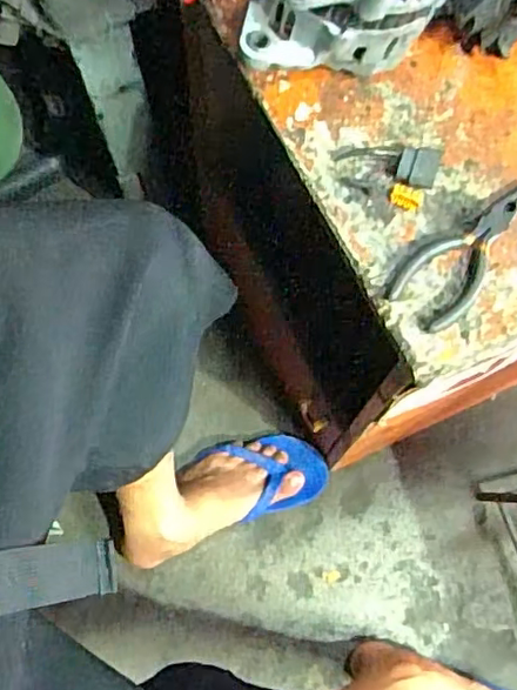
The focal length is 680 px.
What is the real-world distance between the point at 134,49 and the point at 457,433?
646 millimetres

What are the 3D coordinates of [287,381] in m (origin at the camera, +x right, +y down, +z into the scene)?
(0.040, 0.054, 0.974)

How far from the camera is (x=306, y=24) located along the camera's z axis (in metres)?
0.488

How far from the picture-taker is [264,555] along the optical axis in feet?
2.949

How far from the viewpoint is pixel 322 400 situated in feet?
3.139

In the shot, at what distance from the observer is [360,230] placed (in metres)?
0.507

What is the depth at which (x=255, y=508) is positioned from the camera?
34.72 inches

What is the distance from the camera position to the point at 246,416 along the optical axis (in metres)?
0.967

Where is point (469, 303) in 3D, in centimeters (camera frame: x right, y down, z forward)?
(14.7, -2.8, 48.1)

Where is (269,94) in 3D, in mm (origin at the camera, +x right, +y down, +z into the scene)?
(8, -201, 551)

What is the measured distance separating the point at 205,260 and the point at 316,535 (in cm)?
47.7

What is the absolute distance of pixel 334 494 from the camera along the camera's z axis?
0.923m

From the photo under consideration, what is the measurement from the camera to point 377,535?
3.000ft

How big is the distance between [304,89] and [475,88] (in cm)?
13.4

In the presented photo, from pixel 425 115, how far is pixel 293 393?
507 mm

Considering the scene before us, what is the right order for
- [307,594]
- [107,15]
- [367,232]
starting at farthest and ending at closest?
[307,594] → [107,15] → [367,232]

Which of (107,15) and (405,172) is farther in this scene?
(107,15)

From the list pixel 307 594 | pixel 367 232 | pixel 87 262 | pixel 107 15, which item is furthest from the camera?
pixel 307 594

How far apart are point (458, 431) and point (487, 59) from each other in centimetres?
54.5

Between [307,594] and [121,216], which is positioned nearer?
[121,216]

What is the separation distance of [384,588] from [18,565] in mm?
650

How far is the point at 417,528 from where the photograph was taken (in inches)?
36.27

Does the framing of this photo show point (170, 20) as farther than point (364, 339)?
No
